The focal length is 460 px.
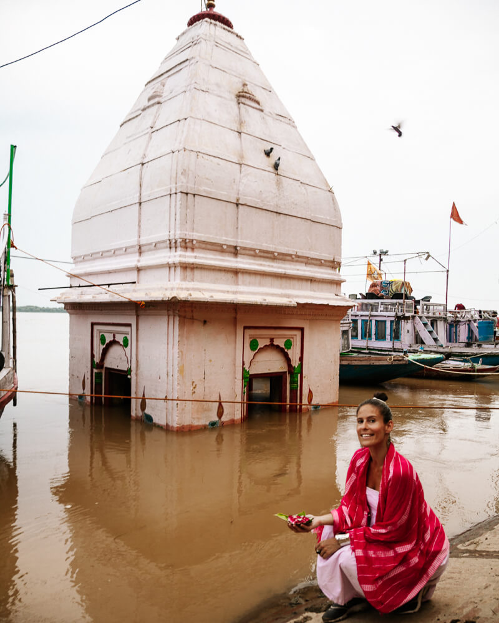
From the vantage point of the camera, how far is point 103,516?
543cm

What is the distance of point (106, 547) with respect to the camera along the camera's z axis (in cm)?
469

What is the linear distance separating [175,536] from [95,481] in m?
2.15

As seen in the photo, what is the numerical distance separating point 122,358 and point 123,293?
1574mm

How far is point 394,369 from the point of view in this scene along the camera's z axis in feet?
51.5

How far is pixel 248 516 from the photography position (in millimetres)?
5551

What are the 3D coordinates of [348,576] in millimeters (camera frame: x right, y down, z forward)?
(633, 1687, 2928)

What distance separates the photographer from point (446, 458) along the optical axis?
26.3 feet

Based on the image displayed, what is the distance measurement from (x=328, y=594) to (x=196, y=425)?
6481 millimetres

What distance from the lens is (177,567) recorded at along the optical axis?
430 cm

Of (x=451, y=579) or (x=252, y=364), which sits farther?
(x=252, y=364)

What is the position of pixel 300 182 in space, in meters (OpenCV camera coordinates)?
(1.26, -3.18, 11.30)

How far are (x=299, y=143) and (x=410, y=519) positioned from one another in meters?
10.9

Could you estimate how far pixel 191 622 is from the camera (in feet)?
11.4

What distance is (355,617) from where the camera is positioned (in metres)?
2.95

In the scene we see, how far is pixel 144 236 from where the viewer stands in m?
9.99

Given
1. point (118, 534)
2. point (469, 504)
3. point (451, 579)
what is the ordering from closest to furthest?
point (451, 579)
point (118, 534)
point (469, 504)

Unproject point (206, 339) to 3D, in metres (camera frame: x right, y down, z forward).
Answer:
(-0.89, 0.57, 9.47)

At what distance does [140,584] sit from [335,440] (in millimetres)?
5835

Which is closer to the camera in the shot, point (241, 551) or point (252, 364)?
point (241, 551)

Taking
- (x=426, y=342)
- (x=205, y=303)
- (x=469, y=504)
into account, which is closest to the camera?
(x=469, y=504)

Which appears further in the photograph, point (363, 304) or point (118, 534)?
point (363, 304)

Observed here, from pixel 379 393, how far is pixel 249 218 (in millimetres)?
7360
